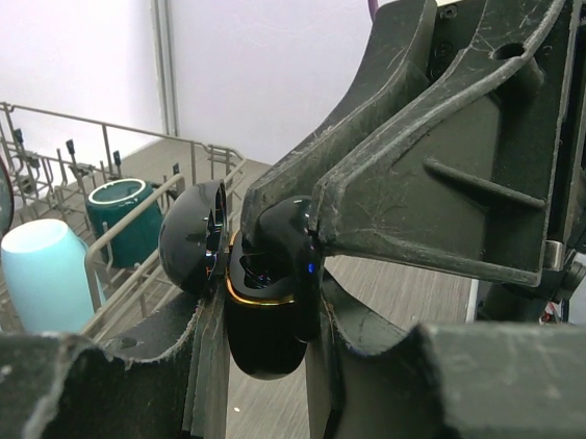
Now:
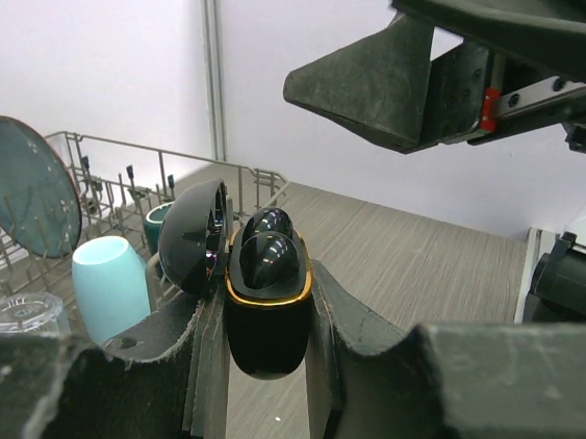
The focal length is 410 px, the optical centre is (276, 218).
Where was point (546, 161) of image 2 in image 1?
hidden
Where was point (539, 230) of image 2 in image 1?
hidden
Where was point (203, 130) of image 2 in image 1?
[152, 103]
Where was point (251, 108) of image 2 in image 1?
[204, 81]
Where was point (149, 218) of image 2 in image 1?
[92, 199]
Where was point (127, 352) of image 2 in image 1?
on the gripper
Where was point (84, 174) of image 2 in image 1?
[18, 149]
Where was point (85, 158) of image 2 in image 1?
[18, 131]
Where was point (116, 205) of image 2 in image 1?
[55, 184]
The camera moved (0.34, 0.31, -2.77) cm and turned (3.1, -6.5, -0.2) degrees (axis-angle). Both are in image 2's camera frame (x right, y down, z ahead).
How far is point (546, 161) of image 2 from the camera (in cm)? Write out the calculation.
Same point in image 1: hidden, so can't triangulate
Depth by eye: about 67.2 cm
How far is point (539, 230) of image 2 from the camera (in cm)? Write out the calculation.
Same point in image 1: hidden, so can't triangulate
Depth by eye: about 72.6 cm
